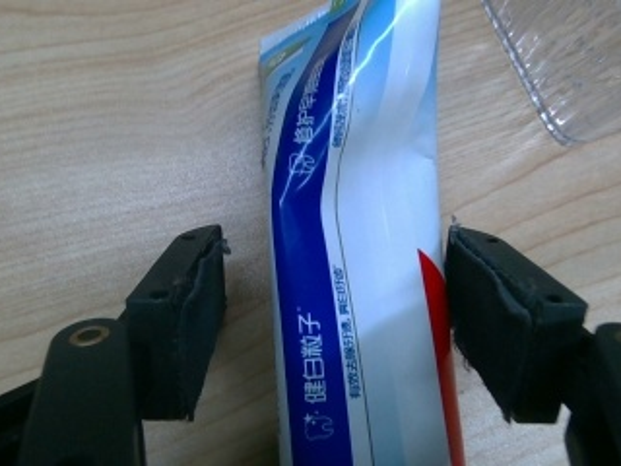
Query: What's the camera depth reading for the toothpaste tube at x=358, y=253? Report lengths in meters. Leave out the unit.
Result: 0.081
Query: How far does pixel x=352, y=214 sit from the toothpaste tube at x=358, y=253? Report lengths in meters. Leave out the unit.
Result: 0.008
Query: How far is it from pixel x=292, y=449 over to pixel x=323, y=257? Report lengths in meters. Leave out the unit.
Result: 0.034
Query: Estimate how far from the lens pixel x=18, y=321 is. Report lengths in meters. Leave out the unit.
Result: 0.105
Query: ok so pixel x=505, y=43 and pixel x=292, y=449, which one is further away from the camera in this shot
Result: pixel x=505, y=43
